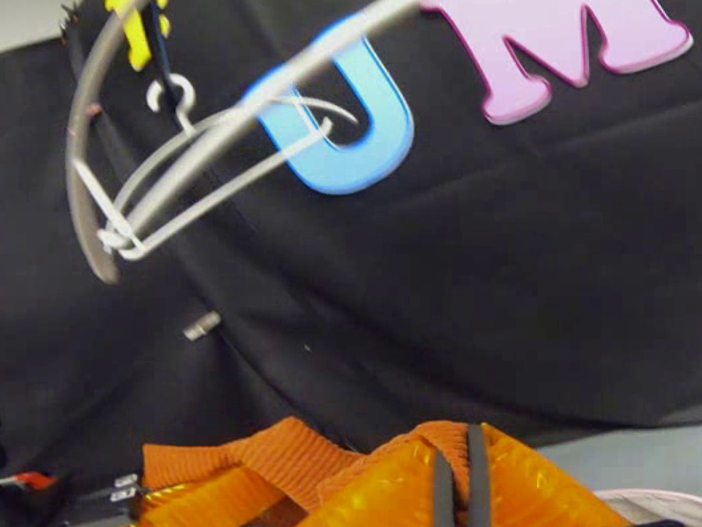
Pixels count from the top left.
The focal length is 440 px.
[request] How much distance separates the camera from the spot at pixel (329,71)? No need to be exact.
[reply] 647 millimetres.
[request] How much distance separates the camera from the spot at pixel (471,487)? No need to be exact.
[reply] 98 millimetres.
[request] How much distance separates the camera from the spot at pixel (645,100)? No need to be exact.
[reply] 442 millimetres.
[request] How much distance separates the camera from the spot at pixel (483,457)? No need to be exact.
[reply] 112 millimetres.
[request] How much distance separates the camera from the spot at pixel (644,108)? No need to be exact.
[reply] 449 millimetres.
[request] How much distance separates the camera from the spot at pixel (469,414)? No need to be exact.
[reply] 982 millimetres.
